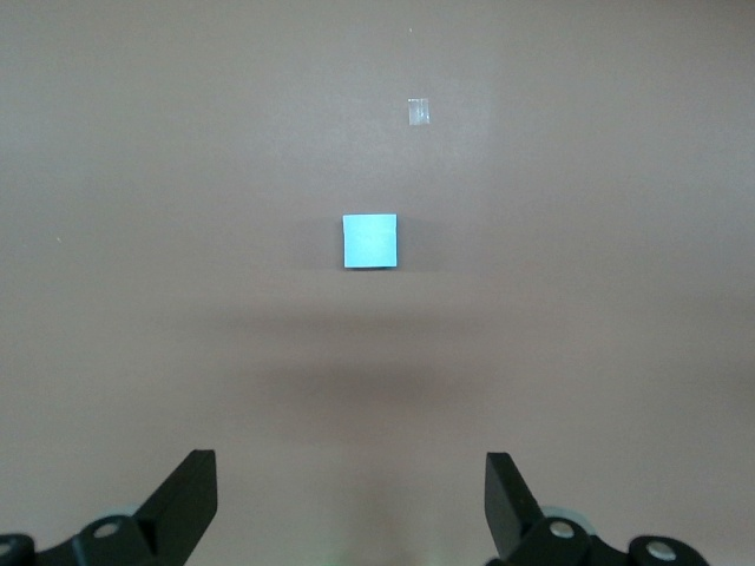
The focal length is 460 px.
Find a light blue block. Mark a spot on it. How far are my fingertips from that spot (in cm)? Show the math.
Where the fingertips would meet: at (352, 460), depth ~ 16.4 cm
Light blue block: at (368, 232), depth ~ 54.1 cm
Ahead = object depth - fingertip depth = 54.1 - 16.4 = 37.7 cm
Right of the fingertips ~ -0.4 cm
Down from the fingertips ~ -12.7 cm
Total distance = sqrt(ahead**2 + right**2 + down**2) = sqrt(37.7**2 + (-0.4)**2 + (-12.7)**2) = 39.8 cm
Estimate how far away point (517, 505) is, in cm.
11.7
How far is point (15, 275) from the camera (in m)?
0.581
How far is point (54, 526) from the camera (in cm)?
64.2
